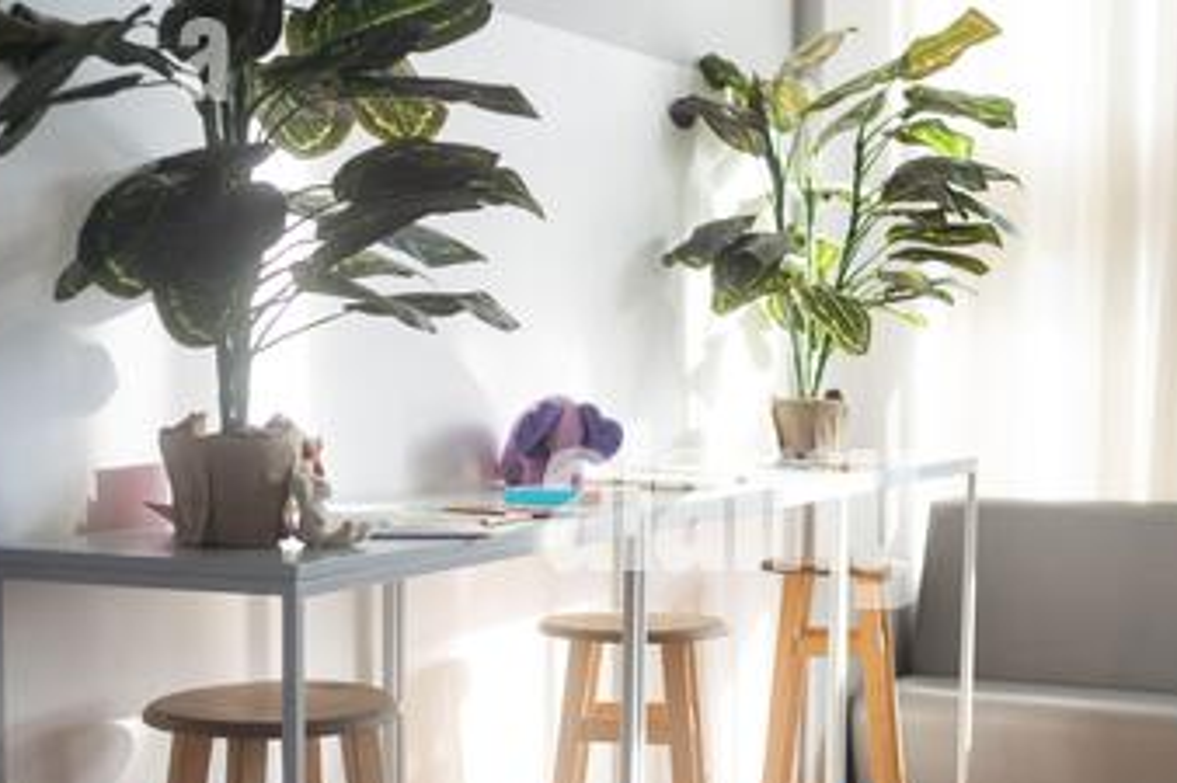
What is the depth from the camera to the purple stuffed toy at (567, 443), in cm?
370.3
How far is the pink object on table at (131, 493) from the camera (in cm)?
288.5
